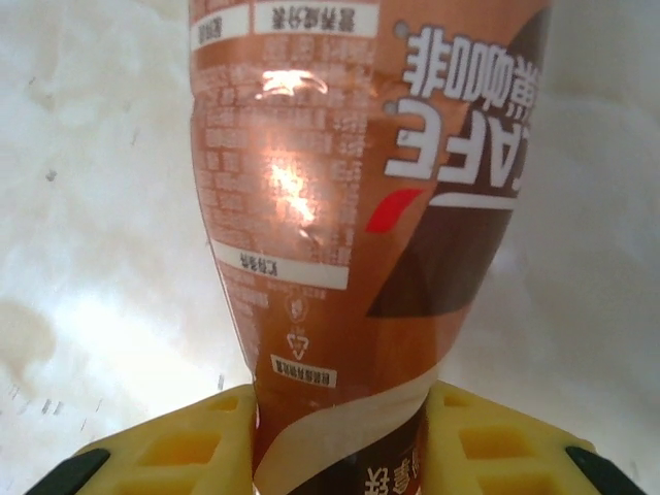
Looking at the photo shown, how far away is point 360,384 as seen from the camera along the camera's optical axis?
6.4 cm

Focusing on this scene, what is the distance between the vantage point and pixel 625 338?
110mm

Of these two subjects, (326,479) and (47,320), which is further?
(47,320)

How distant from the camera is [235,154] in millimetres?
57

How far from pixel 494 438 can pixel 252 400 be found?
1.78 inches

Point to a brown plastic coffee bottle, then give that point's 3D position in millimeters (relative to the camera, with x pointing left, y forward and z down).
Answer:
[351,206], at (-3, 54, -6)

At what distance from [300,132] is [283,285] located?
0.071ft

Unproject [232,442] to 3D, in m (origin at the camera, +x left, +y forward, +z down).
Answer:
(0.016, 0.066, 0.031)

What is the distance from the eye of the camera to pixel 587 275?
4.33 inches

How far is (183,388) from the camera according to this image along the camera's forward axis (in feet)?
0.42

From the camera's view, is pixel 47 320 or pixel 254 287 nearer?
pixel 254 287

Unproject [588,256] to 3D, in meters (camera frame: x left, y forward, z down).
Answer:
(-0.070, 0.109, 0.001)

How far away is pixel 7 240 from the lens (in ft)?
0.43

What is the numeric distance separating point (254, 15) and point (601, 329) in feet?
0.38

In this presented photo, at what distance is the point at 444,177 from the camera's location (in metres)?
0.05

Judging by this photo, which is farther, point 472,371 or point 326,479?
point 472,371

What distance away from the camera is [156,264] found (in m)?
0.12

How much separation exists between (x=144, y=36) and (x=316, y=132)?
9.8cm
